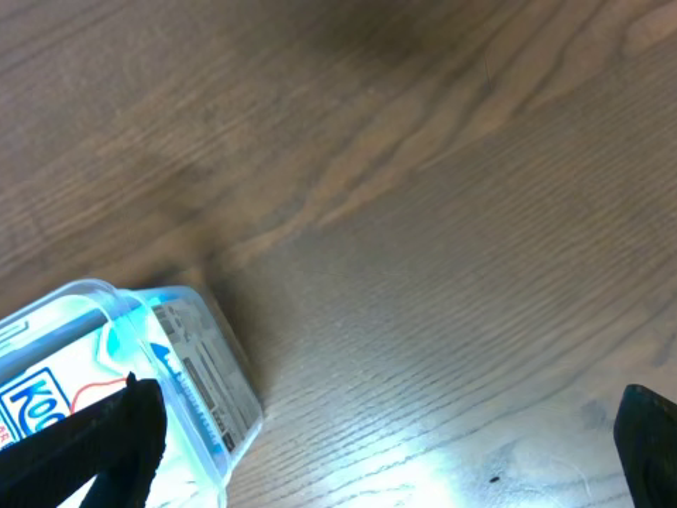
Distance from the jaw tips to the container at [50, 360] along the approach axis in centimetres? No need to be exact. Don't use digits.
Fifteen centimetres.
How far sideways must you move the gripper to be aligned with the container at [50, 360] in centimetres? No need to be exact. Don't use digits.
Twenty-one centimetres left.
